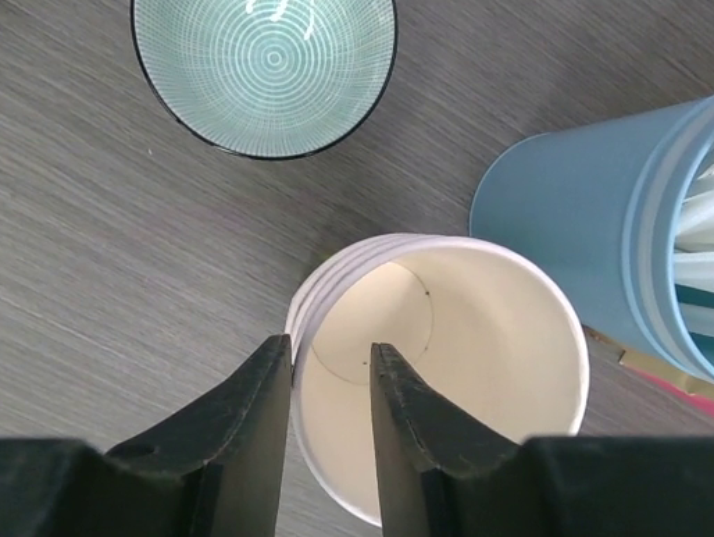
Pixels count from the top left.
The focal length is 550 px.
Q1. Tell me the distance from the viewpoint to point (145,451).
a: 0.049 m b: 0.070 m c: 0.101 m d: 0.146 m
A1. b: 0.070 m

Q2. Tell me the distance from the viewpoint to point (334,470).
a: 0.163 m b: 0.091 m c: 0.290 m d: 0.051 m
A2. a: 0.163 m

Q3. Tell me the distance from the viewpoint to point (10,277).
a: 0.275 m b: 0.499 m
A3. a: 0.275 m

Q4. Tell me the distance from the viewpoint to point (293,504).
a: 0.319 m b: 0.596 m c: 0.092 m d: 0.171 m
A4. a: 0.319 m

